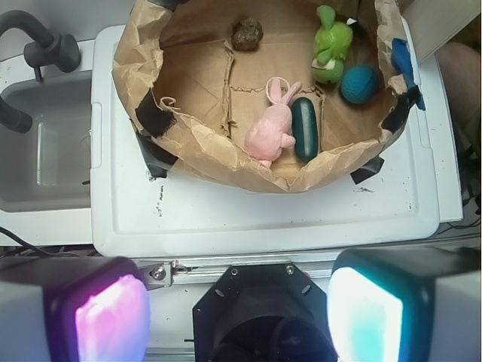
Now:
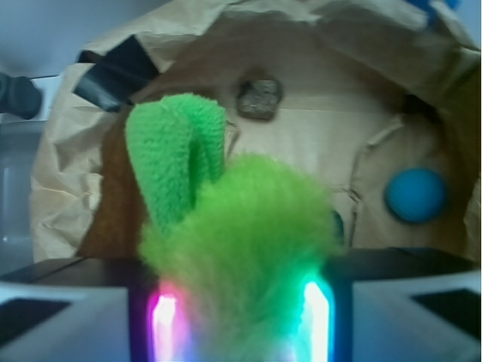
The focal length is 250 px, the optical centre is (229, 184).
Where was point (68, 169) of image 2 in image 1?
[143, 45]
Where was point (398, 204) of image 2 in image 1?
[347, 90]
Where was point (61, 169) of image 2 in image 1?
[140, 44]
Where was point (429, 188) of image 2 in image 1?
[365, 75]
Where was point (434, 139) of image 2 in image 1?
[367, 52]
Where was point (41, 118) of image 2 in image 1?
[81, 69]
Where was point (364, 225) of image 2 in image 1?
[328, 112]
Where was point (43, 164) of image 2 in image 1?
[128, 42]
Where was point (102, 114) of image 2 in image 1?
[164, 12]
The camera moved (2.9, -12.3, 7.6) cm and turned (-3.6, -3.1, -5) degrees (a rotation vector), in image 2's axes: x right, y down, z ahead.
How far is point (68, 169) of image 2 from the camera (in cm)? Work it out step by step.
Match in image 1: (143, 45)
Lens distortion: too large to triangulate
Depth by eye ≈ 11.5 cm
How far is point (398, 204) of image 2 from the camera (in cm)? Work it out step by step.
Match in image 1: (347, 90)
Lens distortion: too large to triangulate
Depth by eye ≈ 18.1 cm
